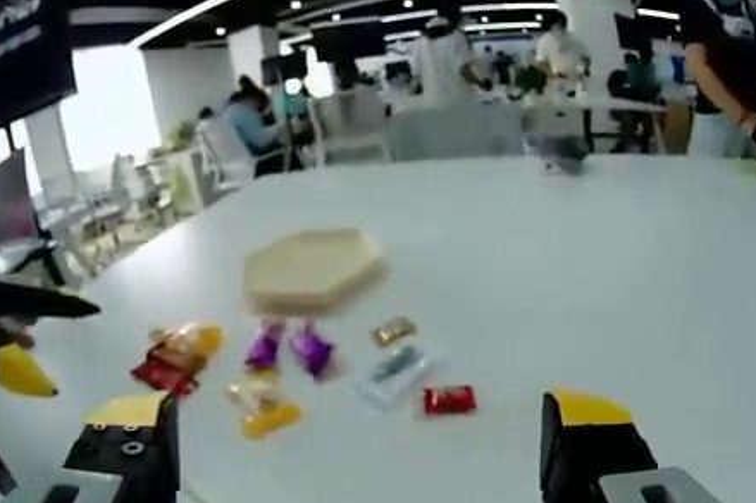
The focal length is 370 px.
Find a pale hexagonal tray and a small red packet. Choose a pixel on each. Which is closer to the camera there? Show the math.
Pale hexagonal tray: at (307, 271), depth ≈ 53.7 cm
Small red packet: at (441, 400), depth ≈ 26.8 cm
Comparison: 26.8 < 53.7
Closer to the camera: small red packet
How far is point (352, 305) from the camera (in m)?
0.444
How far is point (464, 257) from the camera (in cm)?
50.9
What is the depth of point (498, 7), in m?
5.245
